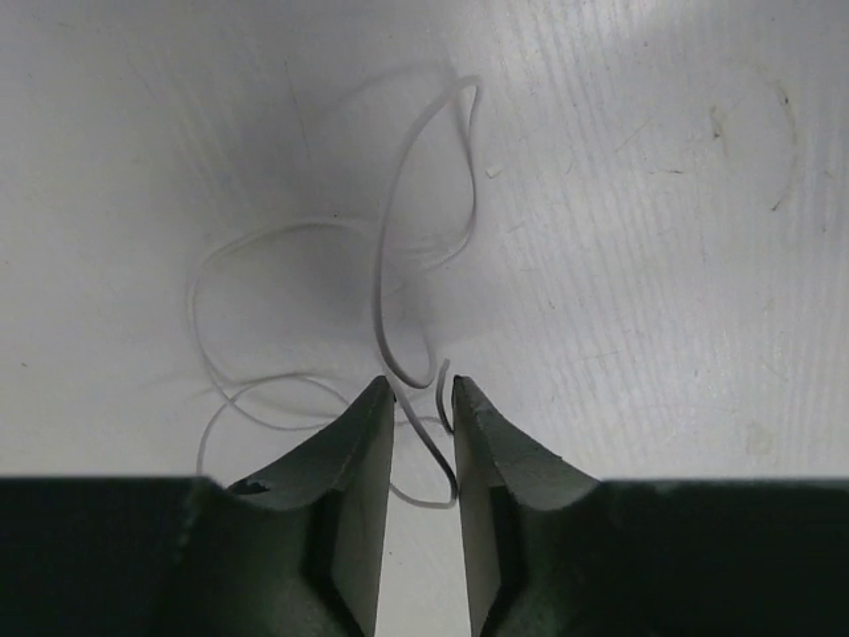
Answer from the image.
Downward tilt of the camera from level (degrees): 59°
